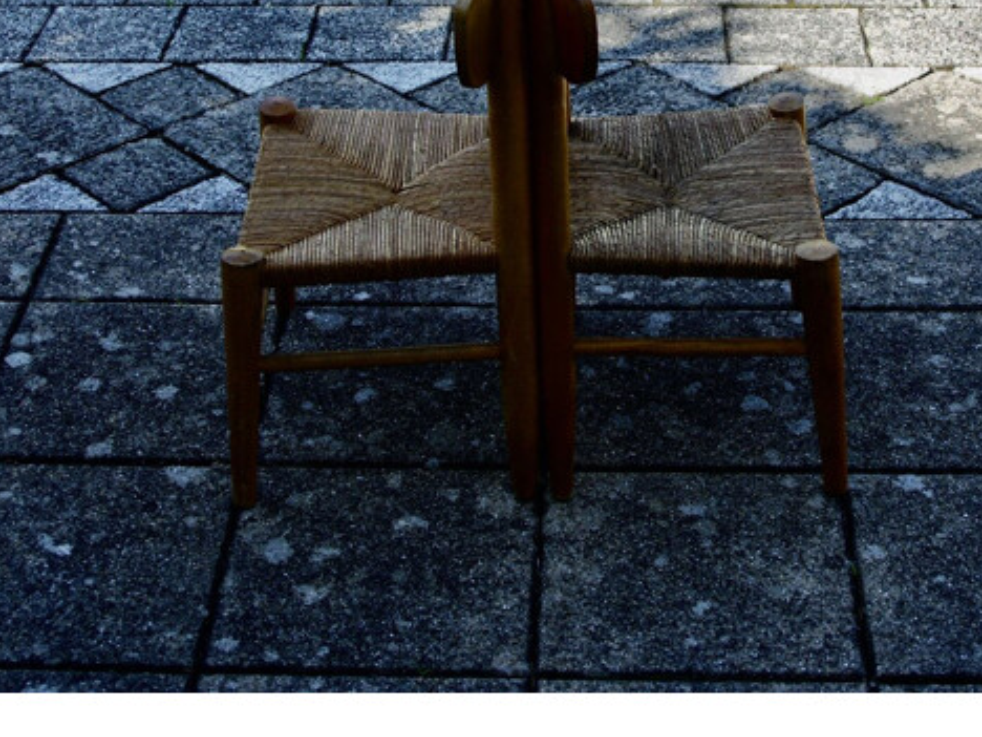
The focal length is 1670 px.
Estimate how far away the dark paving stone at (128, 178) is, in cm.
431.2
